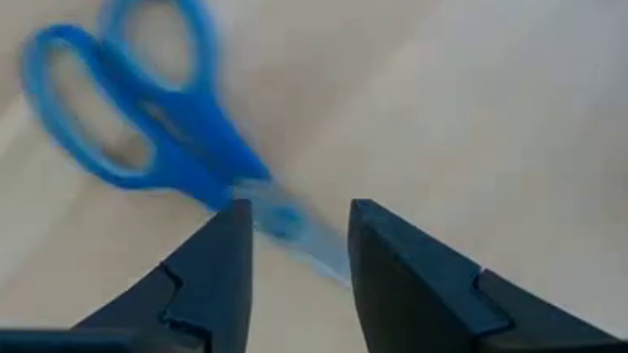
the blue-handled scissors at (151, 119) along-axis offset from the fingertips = 3 inches
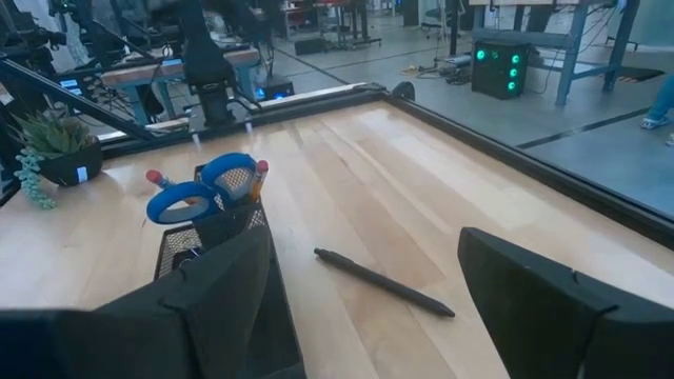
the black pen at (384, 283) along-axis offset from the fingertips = 6 inches
